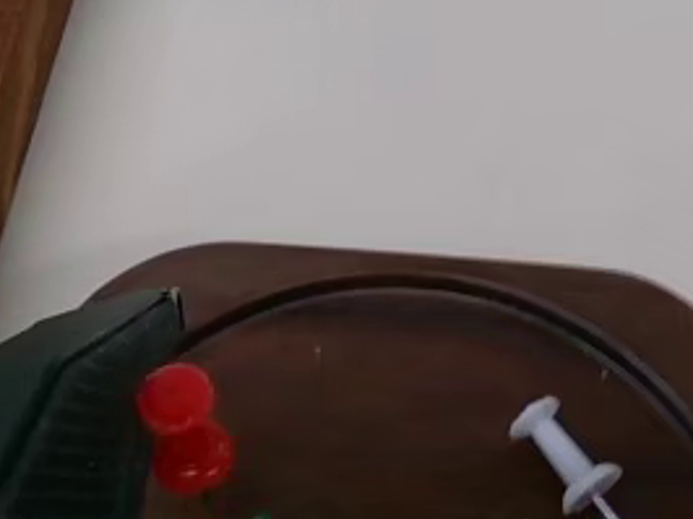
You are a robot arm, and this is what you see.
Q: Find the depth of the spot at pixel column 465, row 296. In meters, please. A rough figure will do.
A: 0.14 meters.
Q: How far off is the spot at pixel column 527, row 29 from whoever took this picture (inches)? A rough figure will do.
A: 7 inches.
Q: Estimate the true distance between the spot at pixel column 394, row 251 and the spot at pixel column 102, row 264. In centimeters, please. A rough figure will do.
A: 4 centimeters.
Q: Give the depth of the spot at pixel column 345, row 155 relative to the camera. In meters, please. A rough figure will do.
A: 0.16 meters.
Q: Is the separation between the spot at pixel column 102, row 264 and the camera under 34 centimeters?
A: Yes.
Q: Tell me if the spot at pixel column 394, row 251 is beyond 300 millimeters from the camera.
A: No.
